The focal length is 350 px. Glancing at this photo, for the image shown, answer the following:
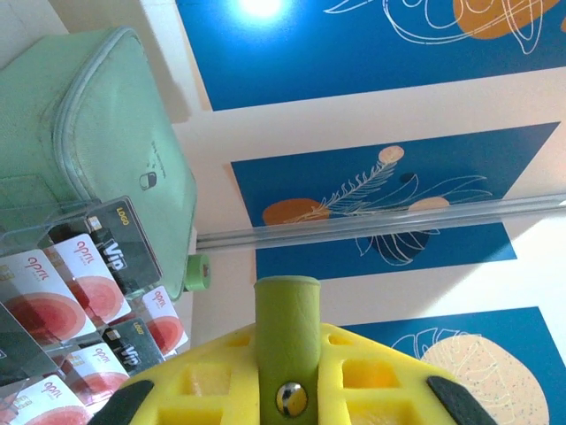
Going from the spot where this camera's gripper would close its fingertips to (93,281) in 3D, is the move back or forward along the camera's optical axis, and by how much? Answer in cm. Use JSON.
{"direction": "forward", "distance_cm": 16.7}

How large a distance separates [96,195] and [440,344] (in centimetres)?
73.2

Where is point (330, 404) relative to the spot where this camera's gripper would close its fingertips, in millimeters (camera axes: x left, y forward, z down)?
(-6, -37, -4)

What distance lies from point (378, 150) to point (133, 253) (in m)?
0.516

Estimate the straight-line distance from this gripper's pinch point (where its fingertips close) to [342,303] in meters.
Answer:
0.735

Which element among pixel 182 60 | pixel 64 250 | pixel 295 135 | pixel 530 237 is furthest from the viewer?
pixel 530 237

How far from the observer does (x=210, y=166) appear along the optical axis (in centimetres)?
66.6

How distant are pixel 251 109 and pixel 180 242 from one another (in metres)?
0.247

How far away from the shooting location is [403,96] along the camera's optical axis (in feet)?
1.842

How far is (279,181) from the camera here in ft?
2.372

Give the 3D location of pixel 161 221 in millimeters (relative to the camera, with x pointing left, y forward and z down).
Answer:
(139, 397, 11)

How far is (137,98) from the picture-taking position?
0.362m

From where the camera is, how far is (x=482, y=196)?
2.726 ft

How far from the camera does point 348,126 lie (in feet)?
1.998

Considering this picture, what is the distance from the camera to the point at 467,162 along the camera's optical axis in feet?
2.361

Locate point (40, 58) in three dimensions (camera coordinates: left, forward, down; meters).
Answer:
(0.213, 0.302, -0.134)

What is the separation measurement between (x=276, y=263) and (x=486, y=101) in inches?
21.73

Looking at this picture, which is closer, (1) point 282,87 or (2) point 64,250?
(2) point 64,250

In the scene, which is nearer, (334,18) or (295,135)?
(334,18)

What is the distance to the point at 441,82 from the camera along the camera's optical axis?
1.783 feet

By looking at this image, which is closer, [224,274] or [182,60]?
[182,60]

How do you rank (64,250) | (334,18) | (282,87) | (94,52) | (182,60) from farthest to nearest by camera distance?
1. (282,87)
2. (182,60)
3. (334,18)
4. (94,52)
5. (64,250)

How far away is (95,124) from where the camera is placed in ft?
0.915

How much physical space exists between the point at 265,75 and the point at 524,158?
0.579 meters

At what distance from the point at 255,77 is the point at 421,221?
569mm

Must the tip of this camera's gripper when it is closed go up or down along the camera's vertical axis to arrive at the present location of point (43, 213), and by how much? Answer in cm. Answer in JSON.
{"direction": "up", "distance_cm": 3.3}

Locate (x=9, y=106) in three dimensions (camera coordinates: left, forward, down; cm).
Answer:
(20.1, 25.3, -7.7)
